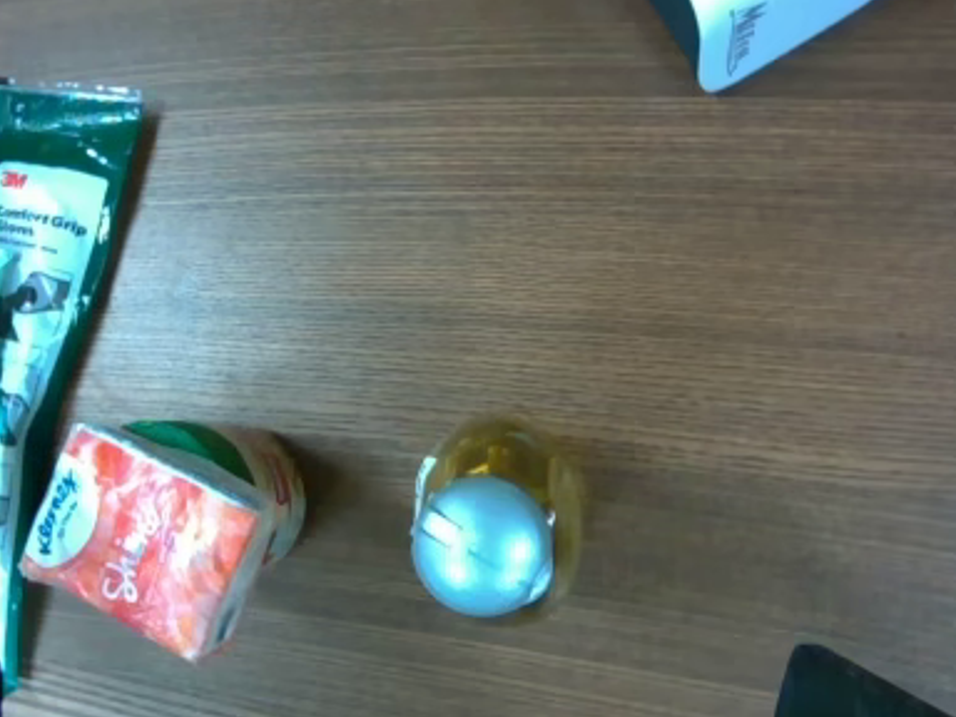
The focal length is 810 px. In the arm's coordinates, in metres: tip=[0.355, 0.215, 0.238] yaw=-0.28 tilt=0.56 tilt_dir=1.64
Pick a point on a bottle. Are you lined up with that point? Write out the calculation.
Bottle: at (499, 511)
Spot straight below the gripper: (468, 582)
Gap right in the image ≈ 0.006 m
Gap up in the image ≈ 0.015 m
Image right, in the arm's axes = (cos(yaw), sin(yaw)) = (cos(-0.28), sin(-0.28)) = (0.961, -0.276)
Image up, in the arm's axes = (-sin(yaw), cos(yaw)) = (0.276, 0.961)
Move = gap right × image right + gap up × image up = 0.006 × (0.961, -0.276) + 0.015 × (0.276, 0.961) = (0.010, 0.013) m
New position = tip + move = (0.355, 0.215) + (0.010, 0.013) = (0.365, 0.228) m
Length of the move = √(0.010² + 0.013²) = 0.016 m
Lined up (within 0.02 m)? 0.016 < 0.02, so yes
